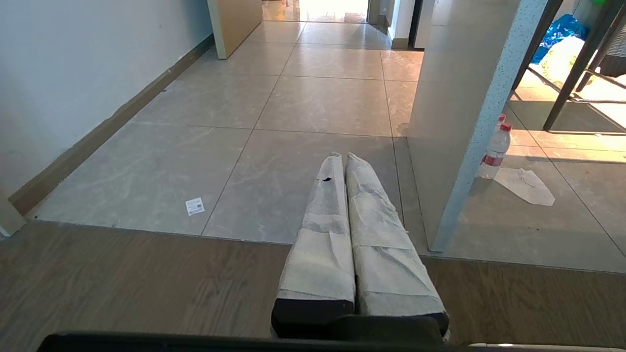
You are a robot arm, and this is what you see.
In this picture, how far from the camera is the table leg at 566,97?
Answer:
~1346 millimetres
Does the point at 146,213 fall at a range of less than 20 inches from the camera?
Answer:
no
